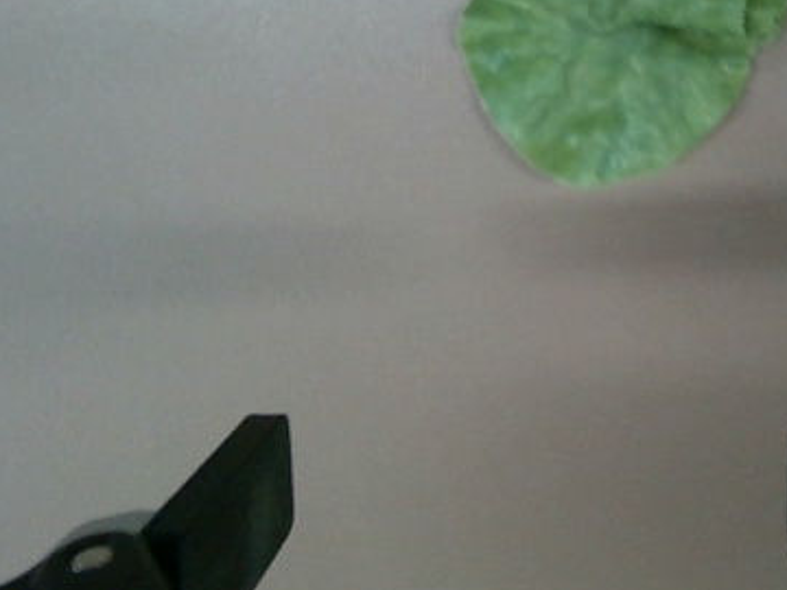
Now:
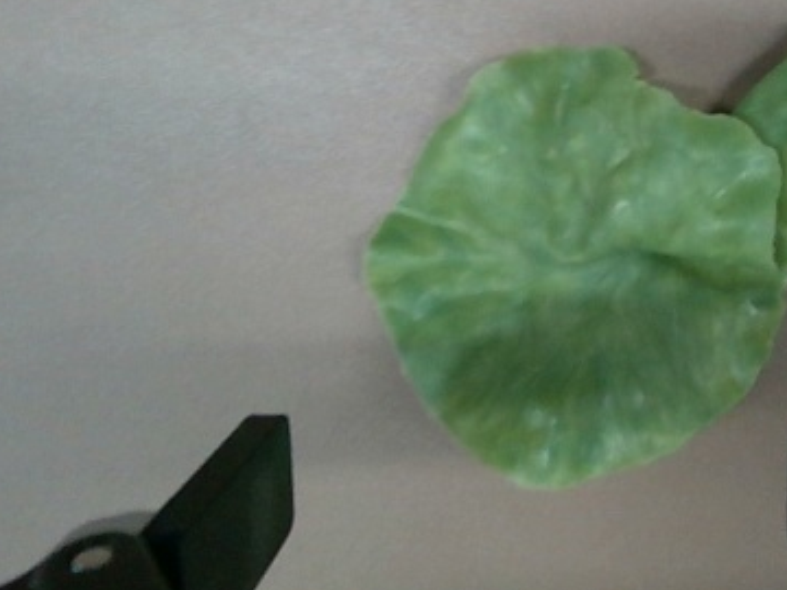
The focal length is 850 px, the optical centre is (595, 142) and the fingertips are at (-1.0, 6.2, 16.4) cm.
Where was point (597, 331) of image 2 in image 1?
[619, 81]
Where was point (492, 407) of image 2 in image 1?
[544, 132]
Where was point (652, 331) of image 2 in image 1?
[657, 81]
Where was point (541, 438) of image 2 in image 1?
[577, 154]
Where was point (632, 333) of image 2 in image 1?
[643, 82]
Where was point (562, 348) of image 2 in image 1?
[594, 92]
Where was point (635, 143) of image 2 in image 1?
out of view
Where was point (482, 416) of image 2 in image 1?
[537, 137]
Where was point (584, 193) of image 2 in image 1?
out of view
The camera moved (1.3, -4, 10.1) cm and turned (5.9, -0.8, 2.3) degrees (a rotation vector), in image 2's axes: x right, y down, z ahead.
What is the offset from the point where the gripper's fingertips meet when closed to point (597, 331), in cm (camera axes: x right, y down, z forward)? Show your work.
Match in image 1: (619, 81)
Lens distortion: small
Without the rotation = (619, 81) rotated by (-5.9, 0.8, -2.3) degrees = (630, 167)
Disparity in y = 167 − 331 = -164 px
Pixels from centre = 167 − 142 = 25 px
Depth = (focal length × move down − pixels from centre × move ahead) / disparity = (850 × (-4) − 25 × 10.1) / (-164) = (-3400 − 252.5) / (-164) = -3652.5 / (-164) = 22.3 cm
Right of the camera = (x − centre x) × depth / focal length = (597 − 595) × 22.3 / 850 = 0.1 cm
Down from the camera = (y − centre y) × depth / focal length = (331 − 142) × 22.3 / 850 = 5.0 cm
Offset = (right, down, depth) − fingertips = (0.1, 5.0, 22.3) − (-1.0, 6.2, 16.4) = (1.1, -1.2, 5.9) cm
Would closing now pinch that exact spot? no
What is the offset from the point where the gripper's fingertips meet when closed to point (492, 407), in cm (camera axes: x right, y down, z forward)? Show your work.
Match in image 1: (544, 132)
Lens distortion: small
Without the rotation = (544, 132) rotated by (-5.9, 0.8, -2.3) degrees = (557, 222)
Disparity in y = 222 − 407 = -185 px
Pixels from centre = 222 − 142 = 80 px
Depth = (focal length × move down − pixels from centre × move ahead) / disparity = (850 × (-4) − 80 × 10.1) / (-185) = (-3400 − 808) / (-185) = -4208 / (-185) = 22.7 cm
Right of the camera = (x − centre x) × depth / focal length = (492 − 595) × 22.7 / 850 = -2.8 cm
Down from the camera = (y − centre y) × depth / focal length = (407 − 142) × 22.7 / 850 = 7.1 cm
Offset = (right, down, depth) − fingertips = (-2.8, 7.1, 22.7) − (-1.0, 6.2, 16.4) = (-1.8, 0.9, 6.3) cm
Would closing now pinch that exact spot? no
